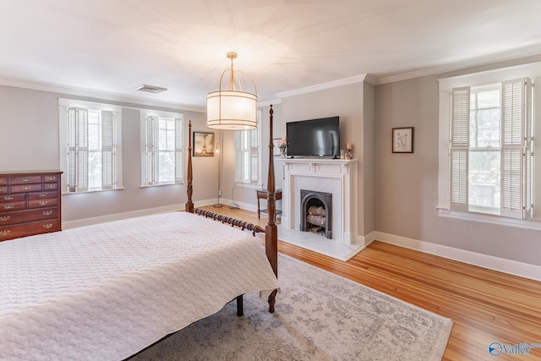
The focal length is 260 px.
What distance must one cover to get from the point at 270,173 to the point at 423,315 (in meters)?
1.87

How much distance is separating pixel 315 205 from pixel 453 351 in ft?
9.64

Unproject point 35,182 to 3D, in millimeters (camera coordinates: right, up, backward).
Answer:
(-3612, -26, -3959)

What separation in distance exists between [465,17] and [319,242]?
10.5ft

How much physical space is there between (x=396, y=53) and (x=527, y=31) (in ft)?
3.74

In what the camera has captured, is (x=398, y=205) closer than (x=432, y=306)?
No

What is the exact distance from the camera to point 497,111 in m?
3.12

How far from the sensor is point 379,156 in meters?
4.18

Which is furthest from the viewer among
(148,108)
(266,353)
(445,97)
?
(148,108)

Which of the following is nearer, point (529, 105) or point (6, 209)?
point (529, 105)

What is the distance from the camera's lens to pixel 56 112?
4.51m

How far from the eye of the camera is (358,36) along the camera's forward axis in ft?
8.50

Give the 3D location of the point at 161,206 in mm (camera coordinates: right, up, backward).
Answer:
(-2545, -614, -6023)

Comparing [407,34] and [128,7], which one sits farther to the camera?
[407,34]

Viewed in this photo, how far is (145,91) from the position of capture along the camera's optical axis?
4.77 m

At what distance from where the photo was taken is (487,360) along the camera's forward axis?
5.98 ft

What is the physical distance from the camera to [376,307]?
2.44 m

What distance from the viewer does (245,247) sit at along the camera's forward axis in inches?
81.3

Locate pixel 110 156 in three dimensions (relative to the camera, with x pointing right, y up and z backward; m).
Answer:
(-3.19, 0.47, -5.12)

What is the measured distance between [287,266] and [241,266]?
144cm

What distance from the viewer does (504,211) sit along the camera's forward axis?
307 centimetres

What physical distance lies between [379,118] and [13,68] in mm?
5308

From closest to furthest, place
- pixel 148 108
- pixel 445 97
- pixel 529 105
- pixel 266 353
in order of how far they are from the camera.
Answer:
pixel 266 353
pixel 529 105
pixel 445 97
pixel 148 108
